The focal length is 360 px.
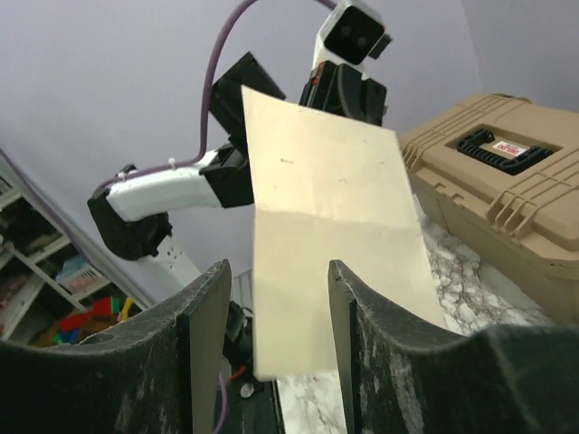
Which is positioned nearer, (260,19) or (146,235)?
(146,235)

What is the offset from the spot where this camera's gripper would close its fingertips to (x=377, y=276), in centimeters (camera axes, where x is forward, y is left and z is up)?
(5.0, -5.4, -1.2)

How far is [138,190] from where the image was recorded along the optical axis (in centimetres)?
47.8

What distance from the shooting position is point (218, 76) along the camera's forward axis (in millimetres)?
775

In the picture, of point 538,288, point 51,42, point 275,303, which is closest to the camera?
point 275,303

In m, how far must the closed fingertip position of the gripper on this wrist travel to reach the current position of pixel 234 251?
0.86

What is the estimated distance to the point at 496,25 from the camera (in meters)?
0.73

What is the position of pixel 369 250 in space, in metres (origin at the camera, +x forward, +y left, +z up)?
(0.203, -0.044, -0.017)

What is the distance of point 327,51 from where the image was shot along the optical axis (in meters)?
0.31

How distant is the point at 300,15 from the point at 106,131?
490mm

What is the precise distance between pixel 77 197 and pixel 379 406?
928 mm

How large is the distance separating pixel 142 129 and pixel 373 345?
0.83 m

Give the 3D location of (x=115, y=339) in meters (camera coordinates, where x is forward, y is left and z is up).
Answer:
(0.068, 0.034, -0.023)

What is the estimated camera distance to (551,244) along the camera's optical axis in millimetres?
410

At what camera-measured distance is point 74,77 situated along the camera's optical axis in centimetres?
71.1

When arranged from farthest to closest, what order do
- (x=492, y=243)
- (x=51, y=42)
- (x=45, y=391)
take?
(x=51, y=42), (x=492, y=243), (x=45, y=391)

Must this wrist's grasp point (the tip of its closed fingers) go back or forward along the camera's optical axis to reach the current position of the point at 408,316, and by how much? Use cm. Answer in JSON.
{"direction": "back", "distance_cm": 6.3}

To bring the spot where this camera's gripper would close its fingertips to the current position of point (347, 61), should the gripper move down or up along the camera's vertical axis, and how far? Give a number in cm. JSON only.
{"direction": "up", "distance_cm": 16.2}

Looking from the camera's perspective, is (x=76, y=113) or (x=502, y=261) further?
(x=76, y=113)

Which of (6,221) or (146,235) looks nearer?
(146,235)

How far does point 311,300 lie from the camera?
0.18 m

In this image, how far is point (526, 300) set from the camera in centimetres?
57.3

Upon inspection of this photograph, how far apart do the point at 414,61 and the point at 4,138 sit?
3.025ft

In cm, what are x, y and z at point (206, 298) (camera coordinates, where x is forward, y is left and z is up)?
(10.5, 2.5, -2.4)

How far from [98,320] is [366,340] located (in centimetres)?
274.6

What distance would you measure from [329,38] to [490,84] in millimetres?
729

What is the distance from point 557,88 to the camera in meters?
0.67
